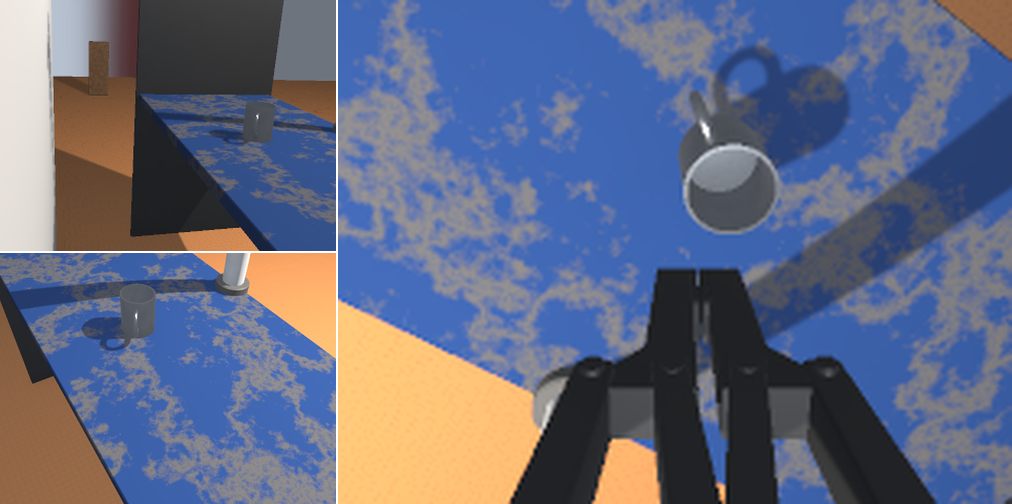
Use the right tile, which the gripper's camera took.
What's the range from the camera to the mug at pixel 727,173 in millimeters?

536 millimeters

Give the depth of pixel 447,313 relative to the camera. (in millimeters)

598 millimeters

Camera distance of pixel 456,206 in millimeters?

545 millimeters

